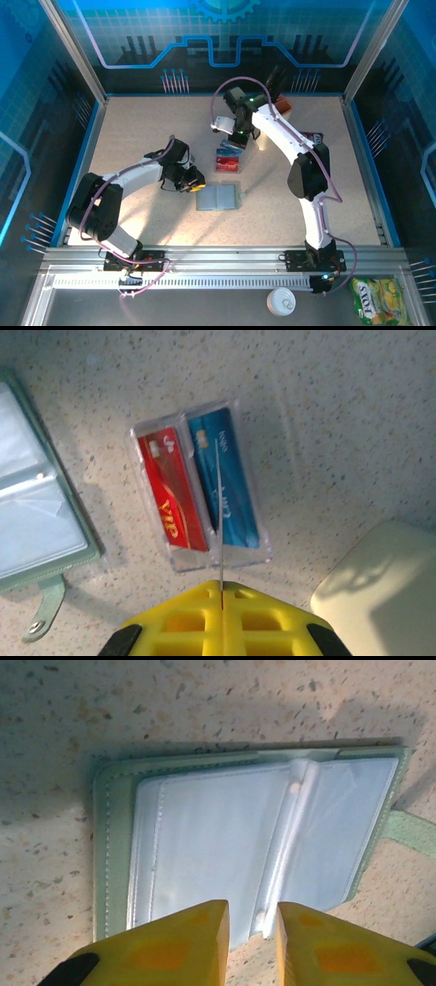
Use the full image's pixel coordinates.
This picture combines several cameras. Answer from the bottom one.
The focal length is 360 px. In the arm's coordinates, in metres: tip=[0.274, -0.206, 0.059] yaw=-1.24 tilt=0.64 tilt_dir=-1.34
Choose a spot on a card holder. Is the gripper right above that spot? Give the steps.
Card holder: at (203, 836)
Going straight down, the gripper lands at: (183, 840)
Gap right in the picture: about 0.008 m
Gap up in the picture: about -0.002 m
Picture right, in the arm's axes = (cos(yaw), sin(yaw)) = (cos(-1.24), sin(-1.24)) = (0.325, -0.946)
Picture up, in the arm's axes = (-sin(yaw), cos(yaw)) = (0.946, 0.325)
Move = gap right * picture right + gap up * picture up = 0.008 * (0.325, -0.946) + (-0.002) * (0.946, 0.325) = (0.001, -0.008) m
New position = tip + move = (0.274, -0.206) + (0.001, -0.008) = (0.275, -0.214) m
Length of the move = sqrt(0.001^2 + (-0.008)^2) = 0.008 m
Lined up (within 0.02 m)? 0.008 < 0.02, so yes
